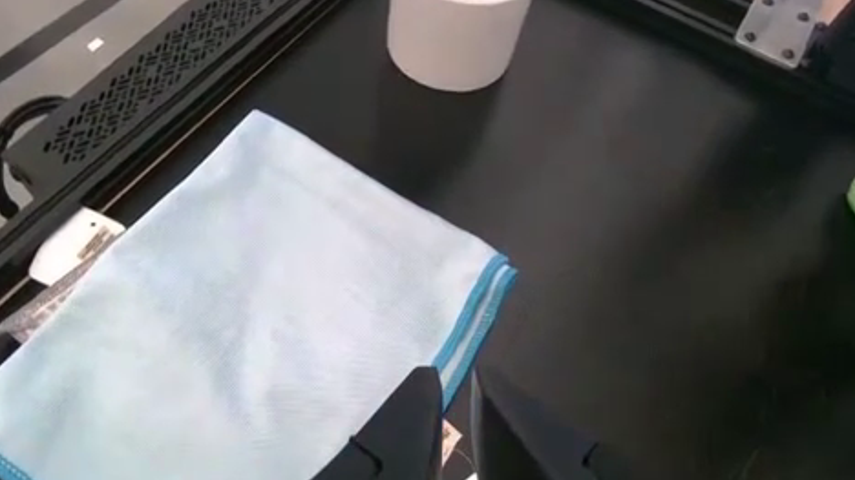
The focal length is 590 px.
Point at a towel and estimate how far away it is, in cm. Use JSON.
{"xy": [285, 287], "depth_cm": 30.4}
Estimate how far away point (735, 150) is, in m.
0.431
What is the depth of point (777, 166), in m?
0.427
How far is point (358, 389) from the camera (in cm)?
28.5
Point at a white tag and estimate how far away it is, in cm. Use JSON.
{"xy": [92, 230], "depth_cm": 34.1}
